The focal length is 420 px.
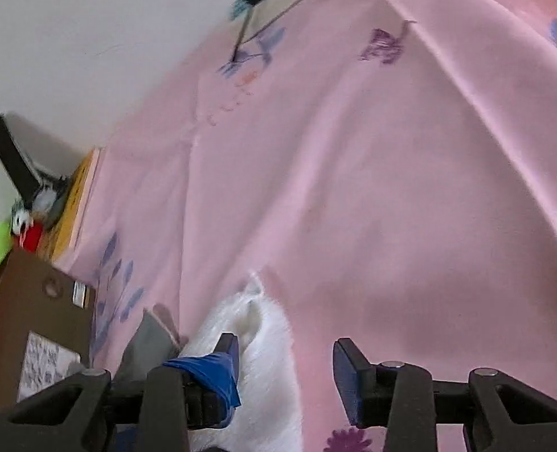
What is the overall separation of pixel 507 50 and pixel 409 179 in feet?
0.357

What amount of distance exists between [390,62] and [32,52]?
0.586 m

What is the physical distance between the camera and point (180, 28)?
23.26 inches

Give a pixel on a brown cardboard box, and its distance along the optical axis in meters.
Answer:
(22,342), 0.323 meters

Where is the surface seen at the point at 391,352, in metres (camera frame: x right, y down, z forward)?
(0.051, 0.057, 0.181)

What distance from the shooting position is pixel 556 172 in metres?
0.165

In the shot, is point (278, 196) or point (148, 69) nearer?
point (278, 196)

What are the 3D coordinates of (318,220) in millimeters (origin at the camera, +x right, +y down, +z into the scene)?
(24, -4, 257)

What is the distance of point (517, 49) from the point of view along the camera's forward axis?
0.214m

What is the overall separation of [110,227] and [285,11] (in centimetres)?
33.5

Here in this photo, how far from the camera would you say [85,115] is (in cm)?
67.4

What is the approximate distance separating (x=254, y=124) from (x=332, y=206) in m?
0.153

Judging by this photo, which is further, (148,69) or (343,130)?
(148,69)

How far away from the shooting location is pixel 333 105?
11.95 inches

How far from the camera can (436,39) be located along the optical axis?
0.861 feet

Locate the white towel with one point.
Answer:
(255, 372)

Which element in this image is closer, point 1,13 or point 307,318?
point 307,318

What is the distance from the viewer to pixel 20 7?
50.9cm

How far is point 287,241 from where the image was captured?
0.265 meters
